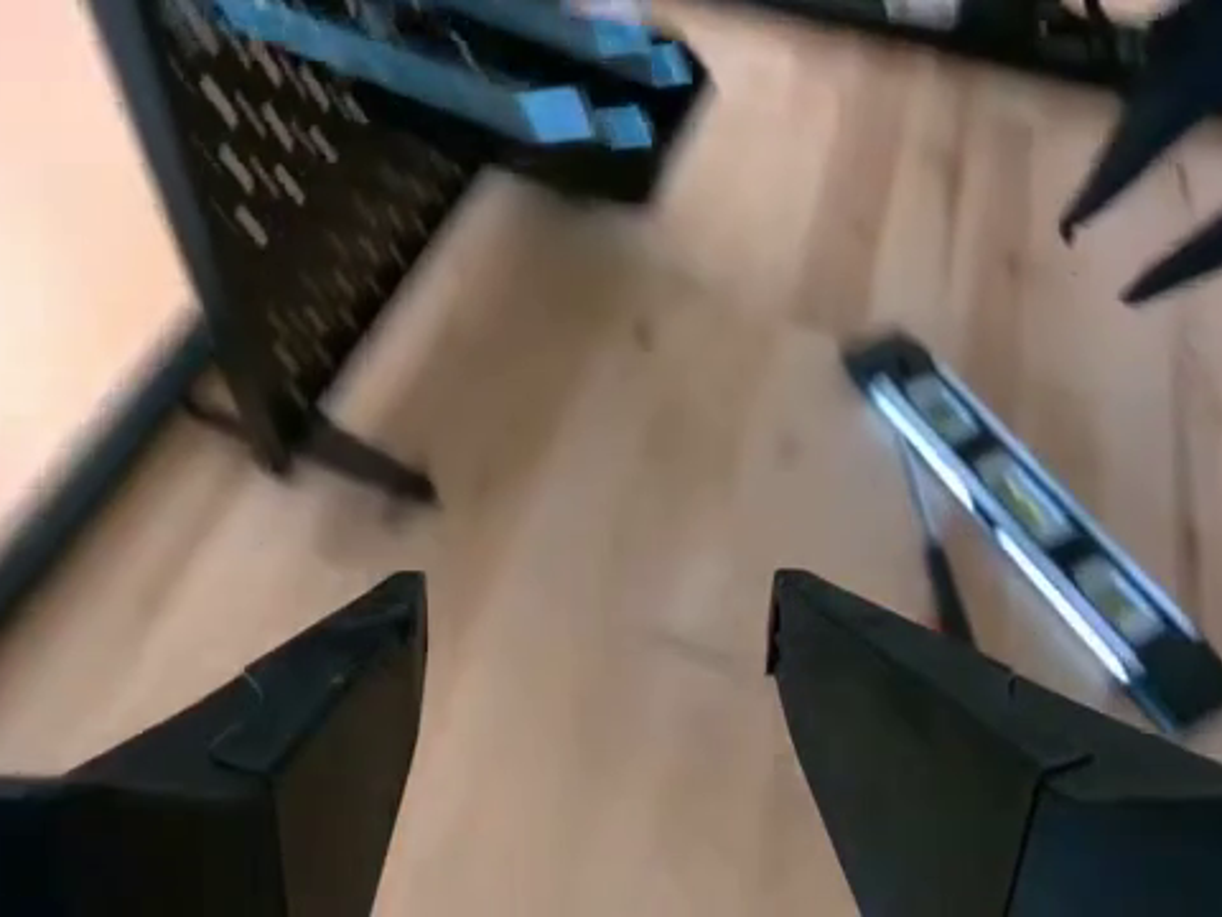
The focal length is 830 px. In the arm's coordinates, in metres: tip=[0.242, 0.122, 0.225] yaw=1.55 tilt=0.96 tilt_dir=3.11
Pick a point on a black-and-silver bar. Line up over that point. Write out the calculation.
Black-and-silver bar: at (1116, 607)
Where the gripper would land: (564, 884)
Gap right in the image ≈ 0.247 m
Gap up in the image ≈ 0.108 m
Image right, in the arm's axes = (cos(yaw), sin(yaw)) = (cos(1.55), sin(1.55)) = (0.021, 1.000)
Image up, in the arm's axes = (-sin(yaw), cos(yaw)) = (-1.000, 0.021)
Move = gap right · image right + gap up · image up = 0.247 · (0.021, 1.000) + 0.108 · (-1.000, 0.021) = (-0.103, 0.249) m
Goal = tip + move = (0.242, 0.122) + (-0.103, 0.249) = (0.139, 0.371) m
Length of the move = √((-0.103)² + 0.249²) = 0.269 m
Lined up before the move (within 0.02 m)? 0.269 ≥ 0.02, so no
